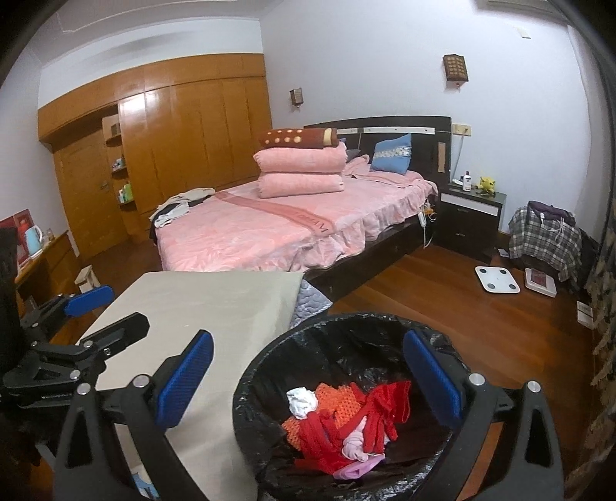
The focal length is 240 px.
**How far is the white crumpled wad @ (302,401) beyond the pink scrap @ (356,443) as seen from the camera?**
5.6 cm

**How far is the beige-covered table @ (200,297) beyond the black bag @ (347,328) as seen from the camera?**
13.7 cm

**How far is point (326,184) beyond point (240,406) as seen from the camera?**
119.4 cm

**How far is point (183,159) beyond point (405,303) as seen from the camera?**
155.2 cm

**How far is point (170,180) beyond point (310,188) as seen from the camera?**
123.7 cm

